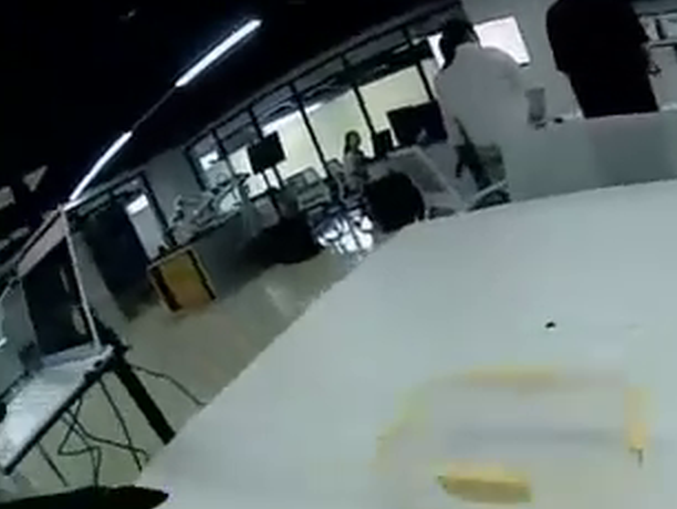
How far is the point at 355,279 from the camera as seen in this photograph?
984mm

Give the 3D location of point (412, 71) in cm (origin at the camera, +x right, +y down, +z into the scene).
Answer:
(80.9, -226.2, 533.6)

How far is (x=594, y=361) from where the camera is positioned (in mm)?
396

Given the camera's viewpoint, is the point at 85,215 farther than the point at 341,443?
Yes

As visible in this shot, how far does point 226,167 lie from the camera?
608.9 cm

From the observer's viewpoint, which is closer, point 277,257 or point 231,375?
point 231,375

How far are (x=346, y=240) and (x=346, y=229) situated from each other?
0.371m

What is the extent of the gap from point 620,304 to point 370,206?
4.137 metres

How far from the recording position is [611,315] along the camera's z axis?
458 millimetres

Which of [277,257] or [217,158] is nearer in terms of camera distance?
[277,257]

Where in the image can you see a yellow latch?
(483,485)

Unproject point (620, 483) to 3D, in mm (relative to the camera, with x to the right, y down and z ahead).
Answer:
(198, 156, 254)

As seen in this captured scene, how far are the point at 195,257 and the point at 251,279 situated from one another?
2.401 feet

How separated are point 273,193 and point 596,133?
15.961 ft

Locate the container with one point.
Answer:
(518, 445)

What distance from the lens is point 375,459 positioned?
0.403m

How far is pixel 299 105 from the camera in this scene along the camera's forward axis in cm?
593.4

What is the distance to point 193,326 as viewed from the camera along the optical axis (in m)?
4.469

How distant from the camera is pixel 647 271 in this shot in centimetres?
51.7
